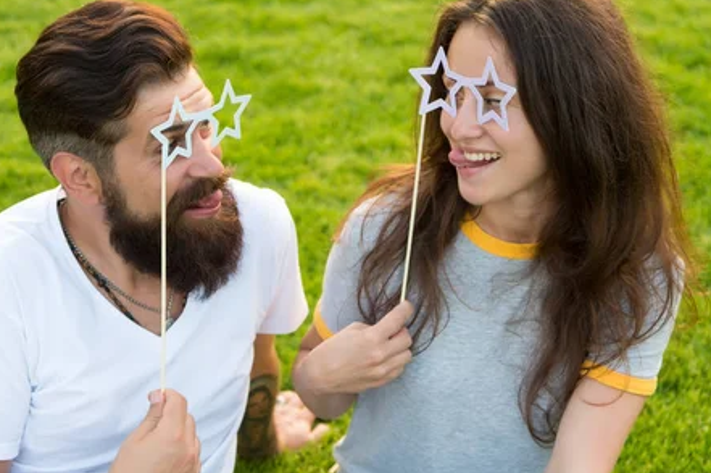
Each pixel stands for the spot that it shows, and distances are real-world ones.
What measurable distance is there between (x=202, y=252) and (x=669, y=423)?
66.8 inches

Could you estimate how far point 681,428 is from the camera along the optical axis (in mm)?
3485

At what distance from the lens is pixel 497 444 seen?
2.60 m

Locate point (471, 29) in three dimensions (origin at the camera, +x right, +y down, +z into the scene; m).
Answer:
(0.23, -0.41, 2.35)

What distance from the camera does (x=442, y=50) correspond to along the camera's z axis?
93.2 inches

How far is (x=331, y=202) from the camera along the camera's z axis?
4.57 m

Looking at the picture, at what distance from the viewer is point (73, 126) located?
2.49 metres

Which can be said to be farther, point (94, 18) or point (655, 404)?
point (655, 404)

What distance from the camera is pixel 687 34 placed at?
5.65 meters

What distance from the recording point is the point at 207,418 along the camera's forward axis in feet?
8.77

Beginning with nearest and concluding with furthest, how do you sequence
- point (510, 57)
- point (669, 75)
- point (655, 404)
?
point (510, 57) → point (655, 404) → point (669, 75)

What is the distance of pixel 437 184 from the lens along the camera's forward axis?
8.58 ft

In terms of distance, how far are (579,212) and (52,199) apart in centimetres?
115

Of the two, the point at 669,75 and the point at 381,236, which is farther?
the point at 669,75

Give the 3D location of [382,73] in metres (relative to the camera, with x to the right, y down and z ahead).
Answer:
(0.13, -0.76, 5.45)

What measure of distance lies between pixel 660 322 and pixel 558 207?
32 centimetres

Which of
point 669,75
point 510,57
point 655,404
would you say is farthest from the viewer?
point 669,75

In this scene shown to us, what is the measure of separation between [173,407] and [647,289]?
1014 mm

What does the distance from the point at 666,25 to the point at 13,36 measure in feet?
10.6

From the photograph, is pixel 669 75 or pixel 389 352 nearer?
pixel 389 352

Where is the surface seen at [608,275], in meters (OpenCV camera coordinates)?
(0.53, 0.08, 2.47)

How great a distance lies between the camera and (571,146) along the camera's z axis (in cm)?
235

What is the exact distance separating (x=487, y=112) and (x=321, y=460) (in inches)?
59.5
